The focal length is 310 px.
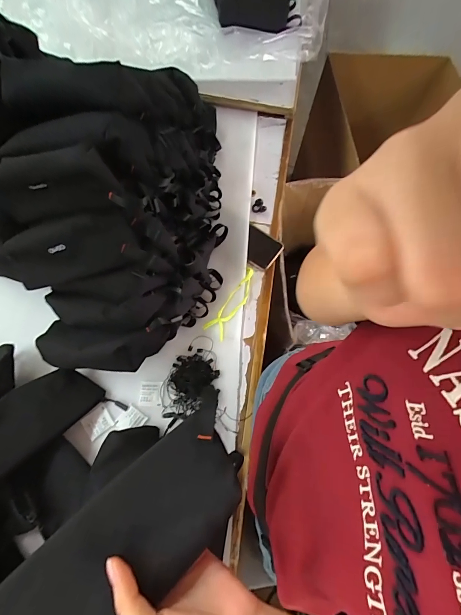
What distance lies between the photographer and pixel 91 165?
1.199 feet

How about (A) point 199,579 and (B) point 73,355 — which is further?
(B) point 73,355

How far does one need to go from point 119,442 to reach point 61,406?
0.353 feet

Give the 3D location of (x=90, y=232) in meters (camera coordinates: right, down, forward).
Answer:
(-0.183, -0.098, 0.410)

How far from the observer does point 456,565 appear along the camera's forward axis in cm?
15.9

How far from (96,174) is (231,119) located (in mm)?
474

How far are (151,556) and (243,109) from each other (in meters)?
0.828

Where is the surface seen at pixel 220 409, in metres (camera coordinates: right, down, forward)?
(-0.017, 0.170, 0.523)

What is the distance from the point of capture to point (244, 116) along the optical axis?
744 mm

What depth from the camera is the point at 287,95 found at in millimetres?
703

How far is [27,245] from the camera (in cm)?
42.5

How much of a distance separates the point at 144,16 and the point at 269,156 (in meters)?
0.560

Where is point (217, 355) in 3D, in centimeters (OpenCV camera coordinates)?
(-2.4, 8.6, 56.1)

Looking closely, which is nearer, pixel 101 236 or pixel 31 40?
pixel 101 236

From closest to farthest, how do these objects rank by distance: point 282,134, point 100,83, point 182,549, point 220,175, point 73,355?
point 182,549, point 100,83, point 73,355, point 220,175, point 282,134

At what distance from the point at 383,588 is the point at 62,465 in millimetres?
428

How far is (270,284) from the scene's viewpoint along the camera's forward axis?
2.099ft

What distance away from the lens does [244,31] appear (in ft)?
2.300

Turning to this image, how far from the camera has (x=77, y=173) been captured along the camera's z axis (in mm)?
369

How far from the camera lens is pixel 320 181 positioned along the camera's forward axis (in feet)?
2.985

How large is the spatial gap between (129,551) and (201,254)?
455 mm

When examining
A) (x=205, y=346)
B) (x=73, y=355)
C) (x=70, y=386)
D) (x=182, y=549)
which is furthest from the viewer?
(x=205, y=346)
